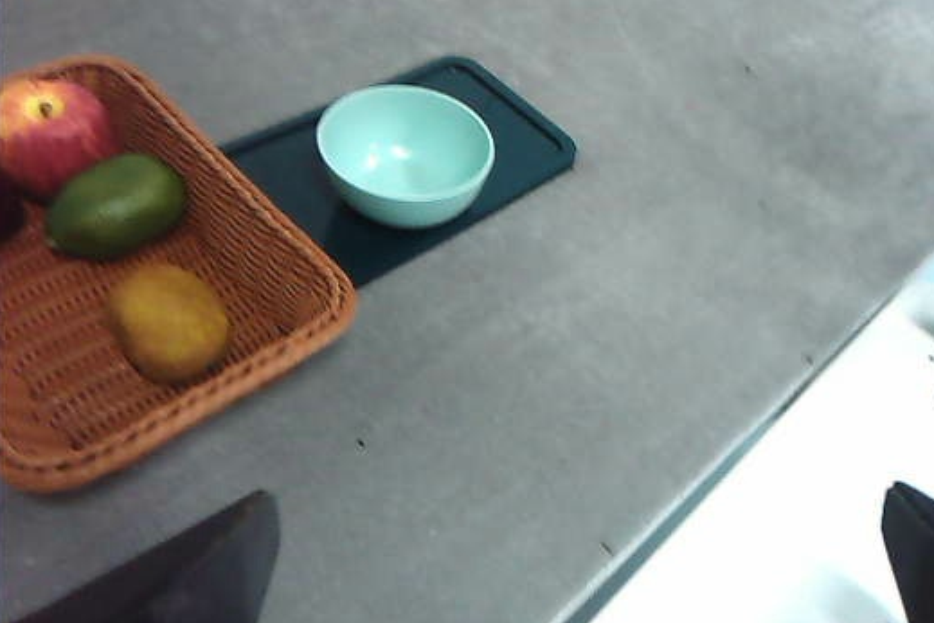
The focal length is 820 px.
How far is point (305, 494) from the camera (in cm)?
46.1
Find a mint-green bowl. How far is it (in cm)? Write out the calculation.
Position in the image: (405, 153)
Edge pixels: (322, 113), (480, 192)
Span in pixels = sqrt((480 - 322)^2 + (192 - 113)^2) = 177 px
Real span ≈ 12.2 cm
Depth = focal length * real span / span in pixels = 820 * 12.2 / 177 = 56.5 cm
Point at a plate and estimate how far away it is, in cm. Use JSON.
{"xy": [517, 132], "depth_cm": 68.9}
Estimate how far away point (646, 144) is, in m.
0.719
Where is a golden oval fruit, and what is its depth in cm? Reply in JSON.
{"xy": [171, 321], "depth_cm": 44.9}
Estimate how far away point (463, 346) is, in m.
0.545
